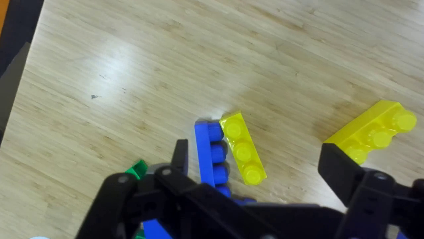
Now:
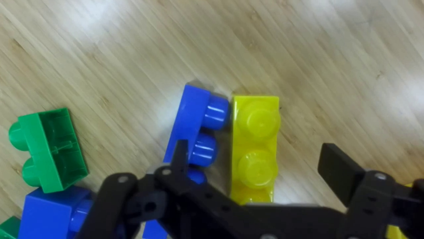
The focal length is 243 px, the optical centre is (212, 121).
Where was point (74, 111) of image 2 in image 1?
[145, 159]
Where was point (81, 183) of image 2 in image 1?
hidden
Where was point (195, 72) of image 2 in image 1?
[198, 114]
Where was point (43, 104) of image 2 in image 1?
[130, 162]
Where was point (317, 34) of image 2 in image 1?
[252, 67]
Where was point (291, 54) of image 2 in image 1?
[243, 84]
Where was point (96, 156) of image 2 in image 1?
hidden
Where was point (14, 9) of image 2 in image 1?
[99, 121]
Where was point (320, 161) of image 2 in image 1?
on the gripper
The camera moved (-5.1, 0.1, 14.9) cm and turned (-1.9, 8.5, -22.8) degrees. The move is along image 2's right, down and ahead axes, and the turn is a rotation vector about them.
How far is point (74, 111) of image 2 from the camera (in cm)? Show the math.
Same point in image 1: (145, 159)
Lens distortion: small
Without the rotation = (145, 159) rotated by (1.9, -8.5, 22.8) degrees = (97, 115)
Disparity in x = 97 − 74 = 23 px
Pixels from centre = 97 − 212 = -115 px
Depth = (focal length × move right − pixels from centre × move ahead) ÷ disparity = (243 × (-5.1) − (-115) × 14.9) ÷ 23 = (-1239.3 − (-1713.5)) ÷ 23 = 474.2 ÷ 23 = 20.6 cm
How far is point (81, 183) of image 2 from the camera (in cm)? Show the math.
Same point in image 1: hidden, so can't triangulate
Estimated depth ≈ 21.7 cm
